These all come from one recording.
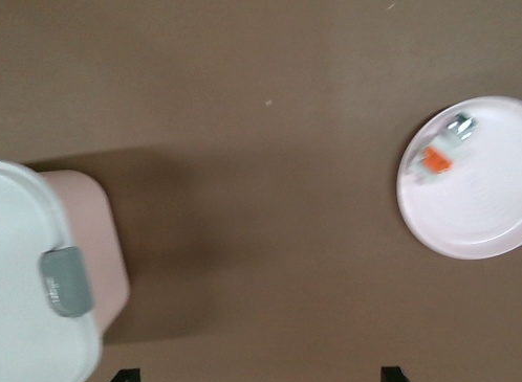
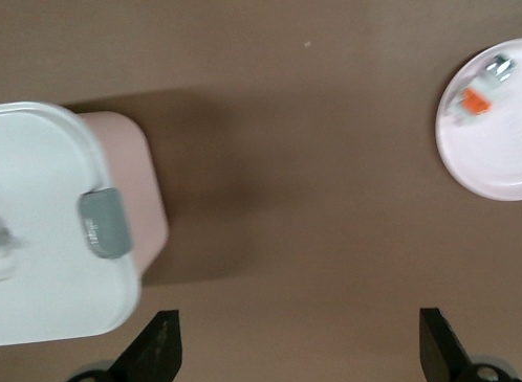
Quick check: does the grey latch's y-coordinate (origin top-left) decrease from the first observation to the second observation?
Yes
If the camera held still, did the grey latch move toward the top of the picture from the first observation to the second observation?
Yes
